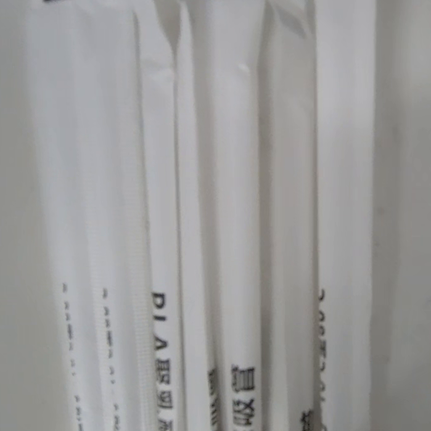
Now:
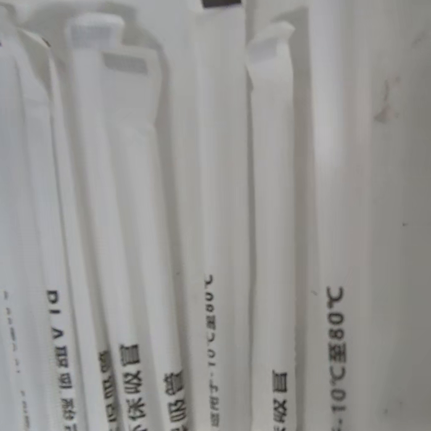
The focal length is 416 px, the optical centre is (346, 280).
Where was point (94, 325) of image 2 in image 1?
[205, 338]
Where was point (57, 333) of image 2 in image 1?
[160, 343]
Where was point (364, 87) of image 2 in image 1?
out of view
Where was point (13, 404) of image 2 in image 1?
[106, 417]
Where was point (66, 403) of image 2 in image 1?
[164, 425]
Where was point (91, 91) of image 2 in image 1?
[227, 54]
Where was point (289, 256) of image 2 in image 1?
out of view
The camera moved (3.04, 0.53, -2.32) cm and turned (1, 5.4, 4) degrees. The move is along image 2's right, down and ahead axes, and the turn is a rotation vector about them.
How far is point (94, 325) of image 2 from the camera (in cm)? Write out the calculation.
Same point in image 1: (205, 338)
Lens distortion: small
With the camera's turn undone = (205, 338) rotated by (-1, -5.4, -4) degrees = (164, 359)
Parallax in x = 164 - 94 = 70 px
Pixels from centre = 164 - 346 = -182 px
Depth = (focal length · move right - pixels from centre · move ahead) / parallax = (416 · 3.04 - (-182) · (-2.32)) / 70 = (1264.64 - 422.24) / 70 = 842.4 / 70 = 12.0 cm
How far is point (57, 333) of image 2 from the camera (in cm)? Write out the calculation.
Same point in image 1: (160, 343)
Lens distortion: small, but non-square pixels can throw off triangulation
Estimated depth ≈ 12.1 cm
